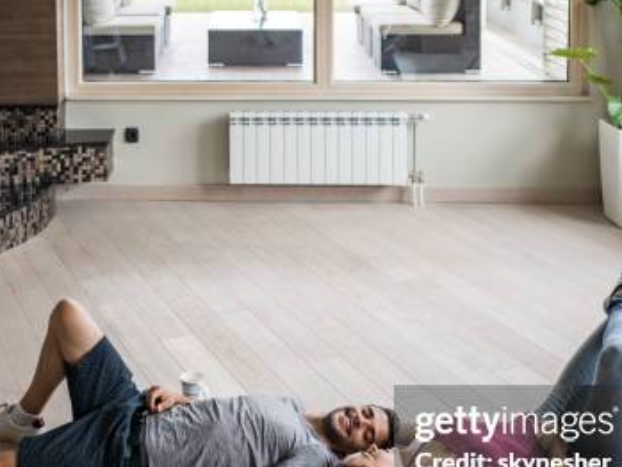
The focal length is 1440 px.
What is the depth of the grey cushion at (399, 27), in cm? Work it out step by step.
Endpoints: (362, 44), (422, 14)
Real size ≈ 37.3 cm
Size in the image = √((422 - 362)² + (44 - 14)²) = 67 px
Depth = focal length × real size / size in the image = 1440 × 37.3 / 67 = 801.7 cm
